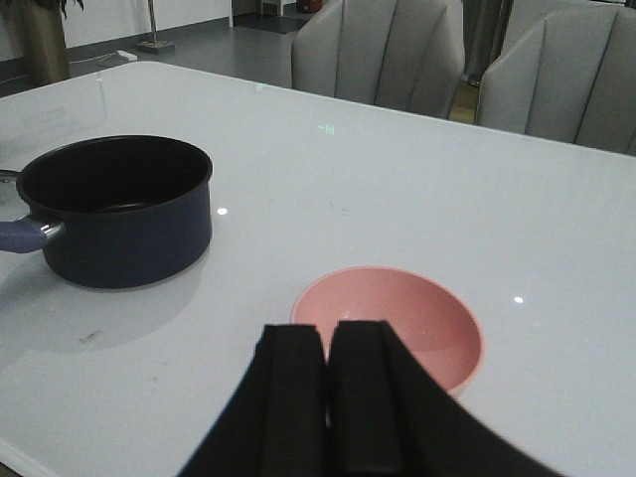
Depth-wise, point (103, 461) or point (507, 99): which comes first?
point (103, 461)
Tell me: point (211, 273) or point (513, 150), which is nearer the camera?
point (211, 273)
What distance separates point (383, 48) from the camera, in cm? Number only.
138.7
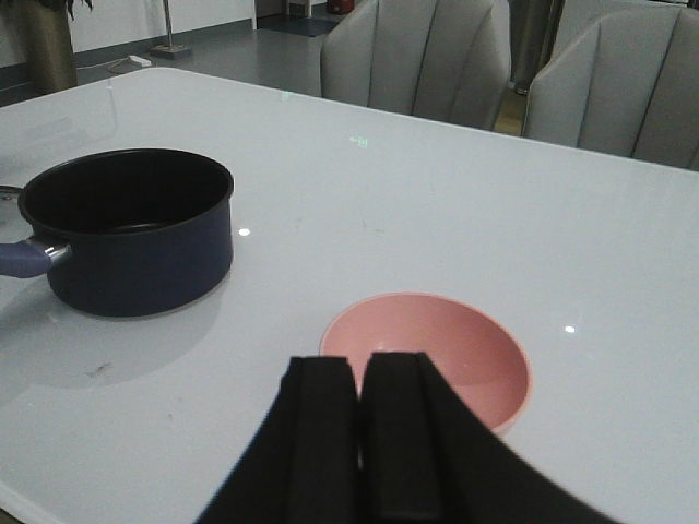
Depth-wise, point (483, 356) or point (588, 139): which comes first?
point (483, 356)
Tell me: point (478, 79) or point (215, 223), which is nearer the camera?
point (215, 223)
What distance separates point (452, 355) from the camera, in cm? Number only.
40.2
